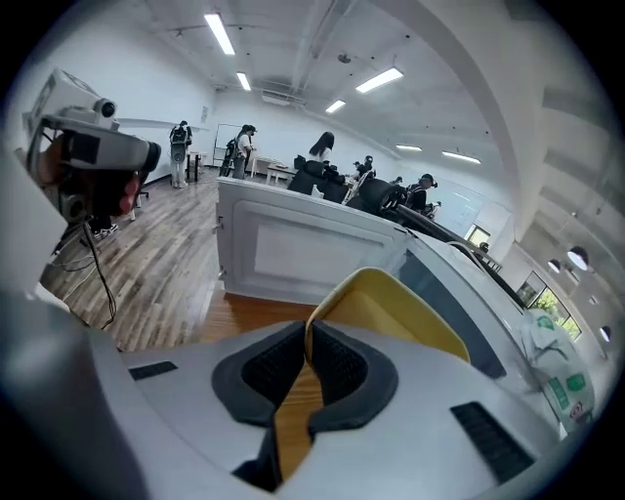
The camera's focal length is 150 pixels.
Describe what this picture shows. A fisheye view from a gripper shows its dark jaws in front of a yellow, tray-like object and a white panel, with several people standing in a large, bright room with a wood-look floor.
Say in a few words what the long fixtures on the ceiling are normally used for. Lighting the room
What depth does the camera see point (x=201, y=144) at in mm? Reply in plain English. 3655 mm.
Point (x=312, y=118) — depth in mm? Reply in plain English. Roughly 3821 mm from the viewpoint.
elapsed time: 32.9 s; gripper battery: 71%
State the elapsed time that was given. The elapsed time is 32.9 s.
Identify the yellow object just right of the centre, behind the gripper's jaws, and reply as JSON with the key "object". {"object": "yellow tray-like container"}
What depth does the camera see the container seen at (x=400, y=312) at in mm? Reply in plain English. 134 mm from the camera.
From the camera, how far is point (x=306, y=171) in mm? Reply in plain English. Looks like 1587 mm.
